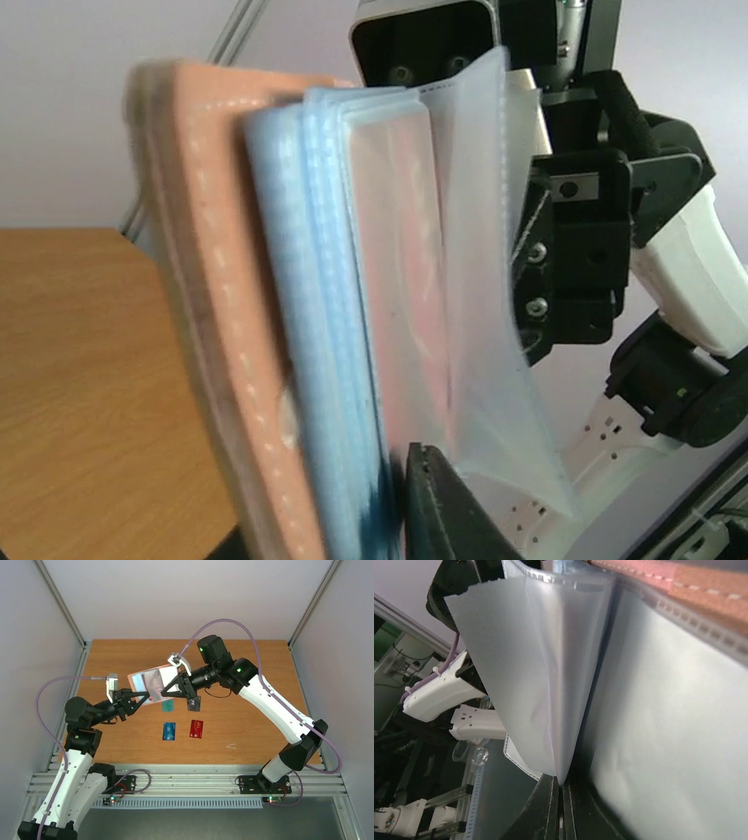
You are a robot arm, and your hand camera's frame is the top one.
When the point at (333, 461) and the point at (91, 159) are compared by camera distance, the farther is the point at (91, 159).
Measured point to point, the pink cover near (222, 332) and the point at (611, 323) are 0.170m apart.
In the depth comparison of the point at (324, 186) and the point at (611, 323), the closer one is the point at (324, 186).
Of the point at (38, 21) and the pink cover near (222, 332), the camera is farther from the point at (38, 21).
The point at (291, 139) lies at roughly 0.063m from the camera.
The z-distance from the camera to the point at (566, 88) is 0.242m.
